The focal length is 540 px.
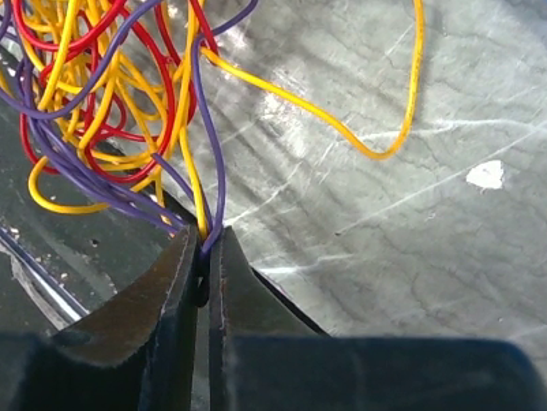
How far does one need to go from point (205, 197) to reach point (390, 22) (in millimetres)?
81

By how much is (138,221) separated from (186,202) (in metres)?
0.021

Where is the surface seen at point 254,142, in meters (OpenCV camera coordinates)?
(-0.007, -0.021, 0.177)

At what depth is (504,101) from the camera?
0.504 ft

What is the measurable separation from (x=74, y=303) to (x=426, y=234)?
0.451 feet

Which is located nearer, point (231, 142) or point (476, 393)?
point (476, 393)

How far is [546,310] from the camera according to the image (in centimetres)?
16.3

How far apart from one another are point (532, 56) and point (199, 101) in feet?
0.303

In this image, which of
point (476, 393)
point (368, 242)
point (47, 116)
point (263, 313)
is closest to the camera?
point (476, 393)

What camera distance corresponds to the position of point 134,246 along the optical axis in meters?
0.200

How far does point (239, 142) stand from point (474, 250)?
80mm

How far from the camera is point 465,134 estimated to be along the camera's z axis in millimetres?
158

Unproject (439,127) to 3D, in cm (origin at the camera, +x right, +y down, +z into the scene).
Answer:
(4.8, -2.3, 16.0)

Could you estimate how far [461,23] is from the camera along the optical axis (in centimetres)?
15.2

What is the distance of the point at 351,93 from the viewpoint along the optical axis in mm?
165

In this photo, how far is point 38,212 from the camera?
0.210m

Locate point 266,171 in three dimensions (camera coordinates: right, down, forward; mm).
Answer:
(-3, -11, 178)

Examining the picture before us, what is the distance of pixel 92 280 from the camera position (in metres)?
0.209

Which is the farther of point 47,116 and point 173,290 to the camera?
point 47,116

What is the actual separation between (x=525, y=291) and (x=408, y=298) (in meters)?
0.033

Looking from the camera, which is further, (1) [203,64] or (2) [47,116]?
(1) [203,64]

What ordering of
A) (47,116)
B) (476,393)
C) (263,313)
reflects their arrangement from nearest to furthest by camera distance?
(476,393)
(263,313)
(47,116)

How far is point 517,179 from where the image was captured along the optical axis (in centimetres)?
15.7
